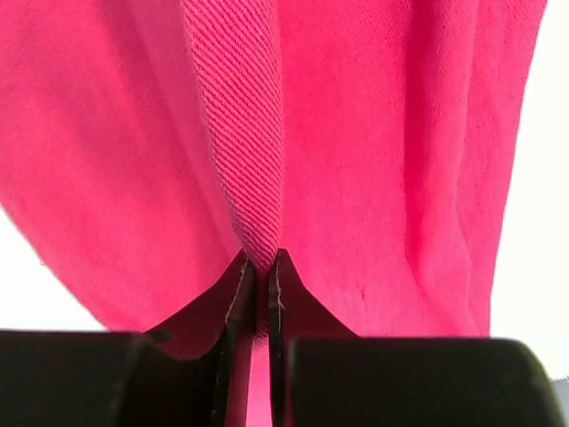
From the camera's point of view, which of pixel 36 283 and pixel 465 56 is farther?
pixel 36 283

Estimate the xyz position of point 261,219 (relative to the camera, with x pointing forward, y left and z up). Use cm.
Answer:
(12.8, 0.7, -0.2)

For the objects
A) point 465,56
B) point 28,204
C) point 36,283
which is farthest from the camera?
point 36,283

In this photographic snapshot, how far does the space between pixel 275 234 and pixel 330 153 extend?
0.214 ft

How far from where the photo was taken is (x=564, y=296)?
0.279m

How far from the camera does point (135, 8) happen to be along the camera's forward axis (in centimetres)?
14.6

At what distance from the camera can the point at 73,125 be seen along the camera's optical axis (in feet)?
0.561

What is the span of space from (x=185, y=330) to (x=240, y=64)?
70 millimetres

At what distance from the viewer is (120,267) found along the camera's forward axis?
21.0 centimetres

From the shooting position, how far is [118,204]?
0.633ft

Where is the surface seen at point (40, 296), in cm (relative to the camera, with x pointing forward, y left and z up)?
(22.7, 12.9, -4.4)

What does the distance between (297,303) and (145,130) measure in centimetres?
11.1

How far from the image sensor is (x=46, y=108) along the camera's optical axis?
16.6 cm

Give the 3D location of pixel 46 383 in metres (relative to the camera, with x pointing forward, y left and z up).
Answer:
(0.032, 0.018, -0.013)

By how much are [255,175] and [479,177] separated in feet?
0.397

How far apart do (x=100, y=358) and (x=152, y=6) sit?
0.142m

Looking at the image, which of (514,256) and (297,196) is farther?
(514,256)

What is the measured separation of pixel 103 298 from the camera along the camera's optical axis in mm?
219

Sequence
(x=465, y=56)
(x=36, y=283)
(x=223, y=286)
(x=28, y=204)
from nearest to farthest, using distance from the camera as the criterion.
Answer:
(x=223, y=286)
(x=465, y=56)
(x=28, y=204)
(x=36, y=283)

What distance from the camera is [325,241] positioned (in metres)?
0.208

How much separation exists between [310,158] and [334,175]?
0.014 meters

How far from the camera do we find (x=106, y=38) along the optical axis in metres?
0.153
